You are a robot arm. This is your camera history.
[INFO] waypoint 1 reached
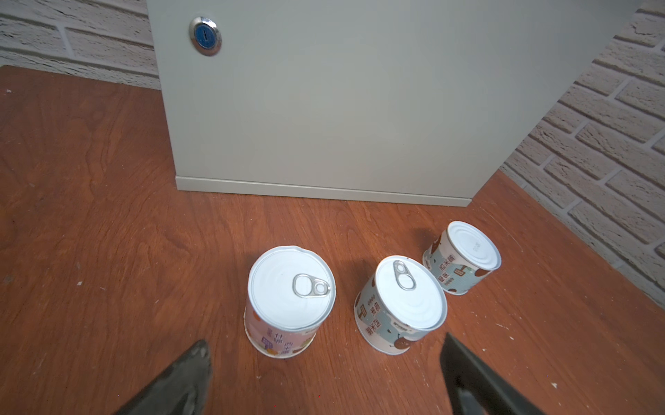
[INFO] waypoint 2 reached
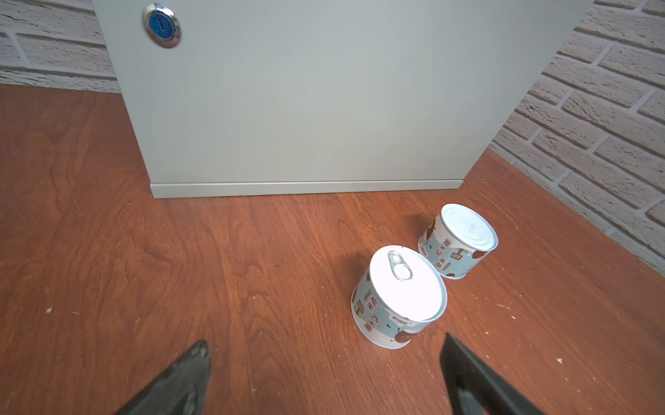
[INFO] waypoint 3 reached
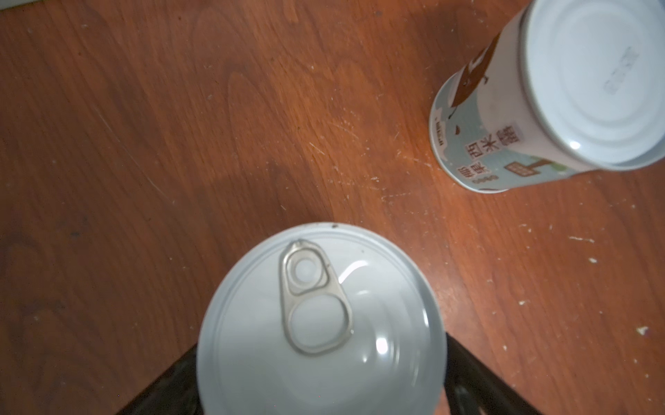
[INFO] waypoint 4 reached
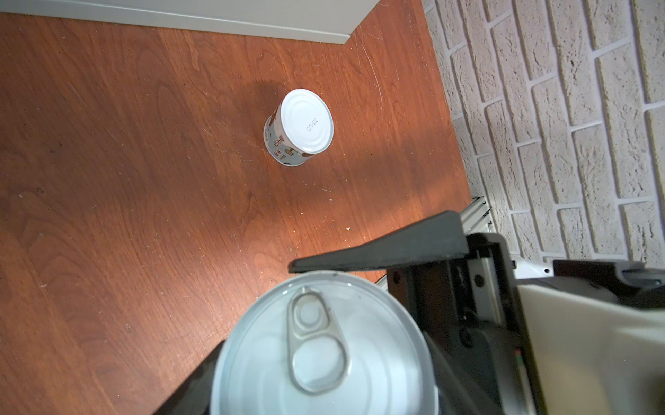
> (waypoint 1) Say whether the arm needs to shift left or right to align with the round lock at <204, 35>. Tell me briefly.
Easy: left.
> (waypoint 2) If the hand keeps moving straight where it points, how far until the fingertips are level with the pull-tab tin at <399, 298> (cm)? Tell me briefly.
Around 9.1 cm to go.
